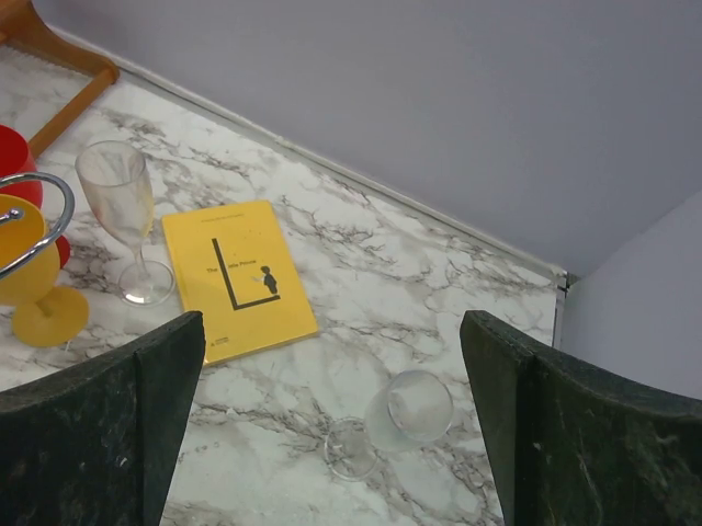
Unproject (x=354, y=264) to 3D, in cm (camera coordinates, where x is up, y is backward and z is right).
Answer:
(0.1, -62.8, 0.3)

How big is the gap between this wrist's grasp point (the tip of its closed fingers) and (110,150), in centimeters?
32.7

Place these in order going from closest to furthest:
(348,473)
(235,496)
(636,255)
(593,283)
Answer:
(235,496), (348,473), (636,255), (593,283)

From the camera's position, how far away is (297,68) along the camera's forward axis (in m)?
0.627

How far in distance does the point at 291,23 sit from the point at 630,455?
63.6 centimetres

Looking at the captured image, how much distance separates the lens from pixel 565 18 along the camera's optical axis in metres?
0.463

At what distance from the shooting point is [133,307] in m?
0.514

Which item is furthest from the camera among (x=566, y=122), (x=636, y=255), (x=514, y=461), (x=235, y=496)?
(x=636, y=255)

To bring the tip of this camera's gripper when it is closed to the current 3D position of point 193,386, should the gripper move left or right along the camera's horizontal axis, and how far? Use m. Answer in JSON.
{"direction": "left", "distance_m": 0.044}

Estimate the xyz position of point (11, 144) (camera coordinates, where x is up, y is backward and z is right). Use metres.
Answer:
(0.114, -0.403, -0.322)

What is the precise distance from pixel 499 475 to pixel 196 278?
486mm

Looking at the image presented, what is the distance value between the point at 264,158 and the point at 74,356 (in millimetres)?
387

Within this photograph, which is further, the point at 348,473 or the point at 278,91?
the point at 278,91

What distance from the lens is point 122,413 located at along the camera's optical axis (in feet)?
0.306

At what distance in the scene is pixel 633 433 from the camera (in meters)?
0.061

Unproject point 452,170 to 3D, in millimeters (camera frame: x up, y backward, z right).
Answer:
(146, -666, 153)

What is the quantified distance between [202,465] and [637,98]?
63.6 cm

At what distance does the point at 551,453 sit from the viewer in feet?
0.282

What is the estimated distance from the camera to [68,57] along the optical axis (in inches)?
26.88

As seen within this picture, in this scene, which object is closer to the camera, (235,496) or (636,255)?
(235,496)

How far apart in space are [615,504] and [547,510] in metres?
0.023

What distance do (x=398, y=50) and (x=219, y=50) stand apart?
0.281 meters

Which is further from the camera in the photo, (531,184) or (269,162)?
(269,162)

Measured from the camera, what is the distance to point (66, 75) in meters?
0.674

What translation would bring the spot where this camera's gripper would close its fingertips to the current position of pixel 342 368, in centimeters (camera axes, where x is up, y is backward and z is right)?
(-11.2, -39.1, -0.6)

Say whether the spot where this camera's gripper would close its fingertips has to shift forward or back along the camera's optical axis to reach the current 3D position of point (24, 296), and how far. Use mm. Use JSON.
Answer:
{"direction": "forward", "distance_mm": 229}

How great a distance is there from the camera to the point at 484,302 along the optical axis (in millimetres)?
651
